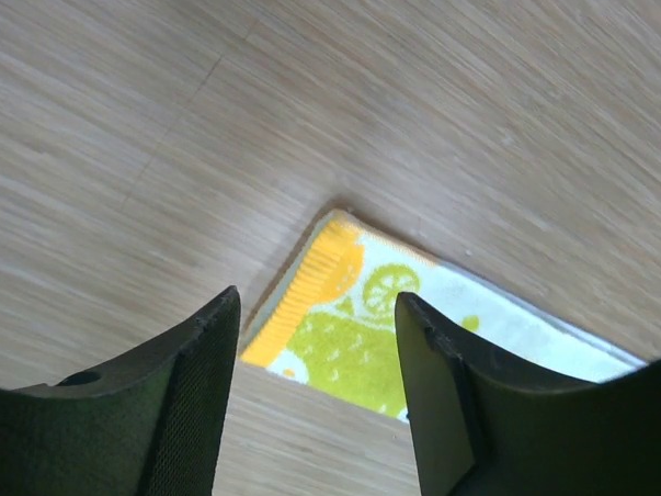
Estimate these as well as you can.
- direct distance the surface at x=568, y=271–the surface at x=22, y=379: 371 mm
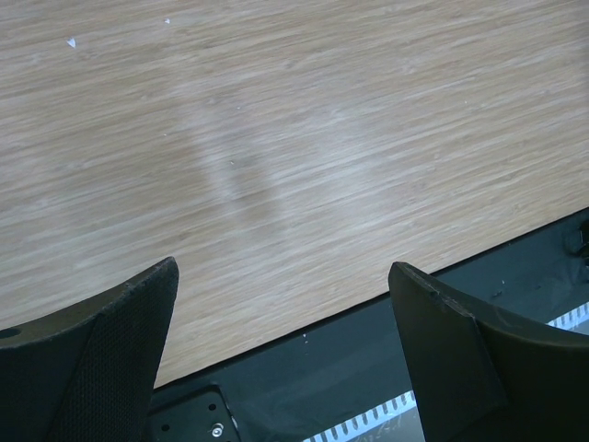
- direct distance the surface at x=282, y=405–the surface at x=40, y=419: 295 mm
